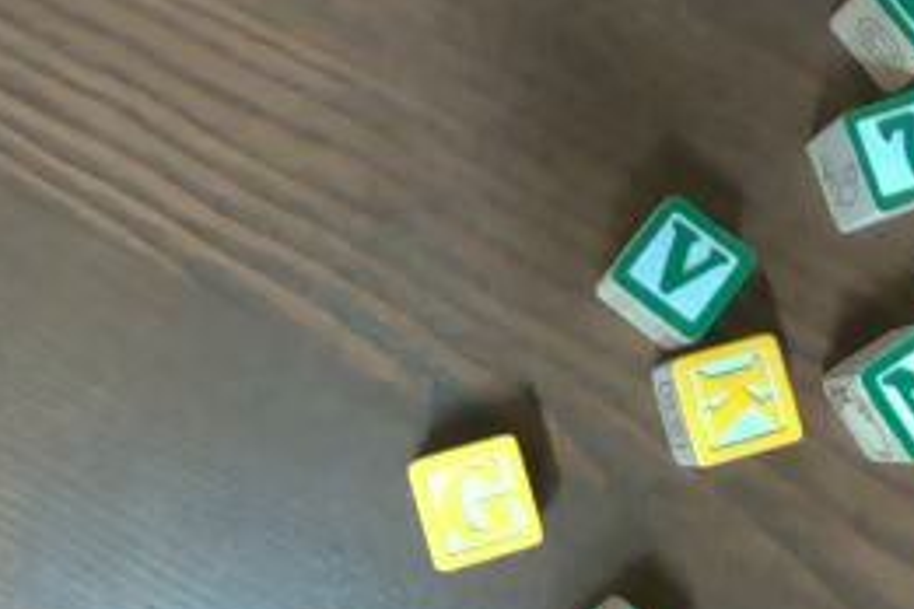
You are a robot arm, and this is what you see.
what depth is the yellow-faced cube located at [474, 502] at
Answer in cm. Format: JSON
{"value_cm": 30.3}
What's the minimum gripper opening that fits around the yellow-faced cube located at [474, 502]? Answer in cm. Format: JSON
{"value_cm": 3.1}
